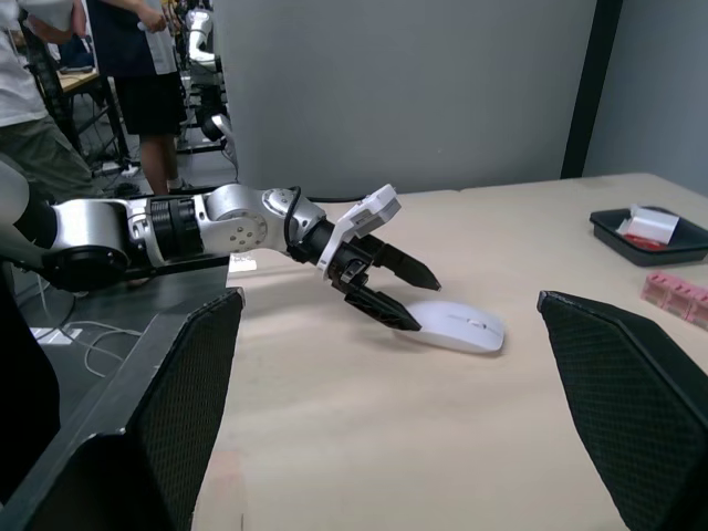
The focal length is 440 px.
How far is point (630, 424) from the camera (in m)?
0.071
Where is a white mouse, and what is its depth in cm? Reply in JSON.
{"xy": [450, 325], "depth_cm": 42.1}
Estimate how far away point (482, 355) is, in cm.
40.2
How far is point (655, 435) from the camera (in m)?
0.065
